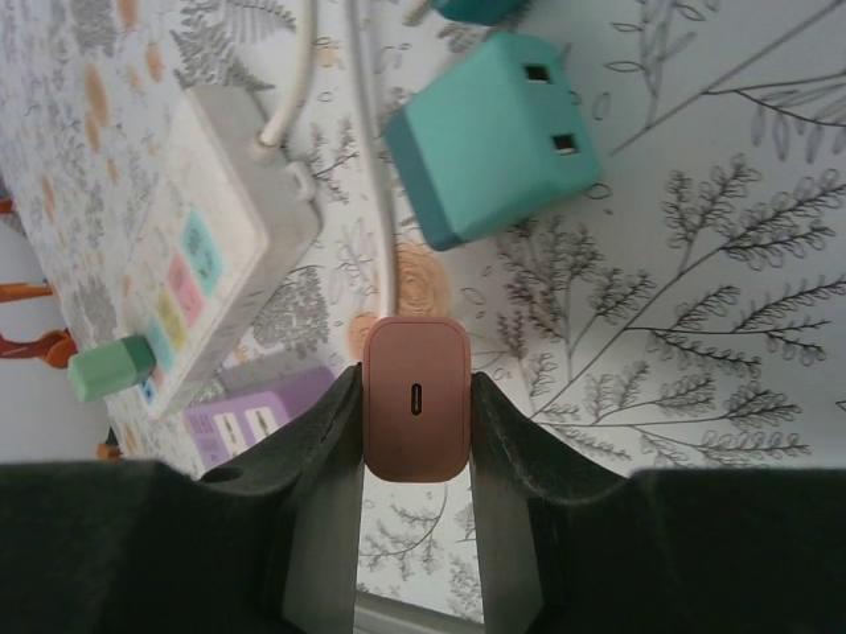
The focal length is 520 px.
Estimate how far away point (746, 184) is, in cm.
11.2
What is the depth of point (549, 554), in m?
0.054
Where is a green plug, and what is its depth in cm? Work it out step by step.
Position in the image: (115, 366)
Endpoints: (103, 344), (120, 390)
Apparent size = sqrt((120 - 103)^2 + (390 - 344)^2) = 49 px
True size: about 3.4 cm
Depth = focal length * true size / apparent size = 520 * 3.4 / 49 = 36.1 cm
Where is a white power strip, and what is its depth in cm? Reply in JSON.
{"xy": [230, 225], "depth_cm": 21.9}
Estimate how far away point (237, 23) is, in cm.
22.4
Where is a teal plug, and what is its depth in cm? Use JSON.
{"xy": [492, 145], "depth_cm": 12.2}
